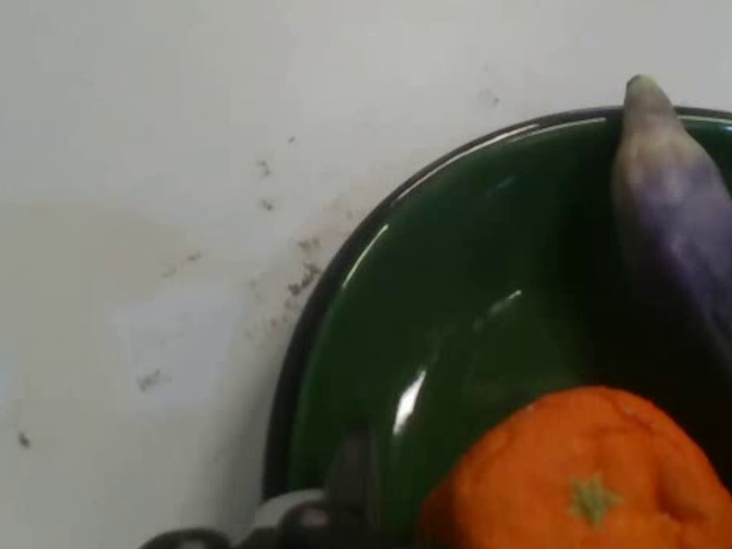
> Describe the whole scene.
A shiny dark green bowl or plate with a dark rim sits on a white surface marked with dark specks and smudges. Inside it is an orange citrus-like fruit with a green star-shaped stem mark, and a purple eggplant-like item with a pale tip rests against the rim. Dark and grey gripper parts show at the bottom edge.
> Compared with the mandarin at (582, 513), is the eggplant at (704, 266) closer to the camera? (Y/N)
N
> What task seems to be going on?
Picking or placing produce in a bowl
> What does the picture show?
It shows an orange fruit and a purple eggplant-like item in a green dish on a stained white surface, with part of a gripper at the bottom.
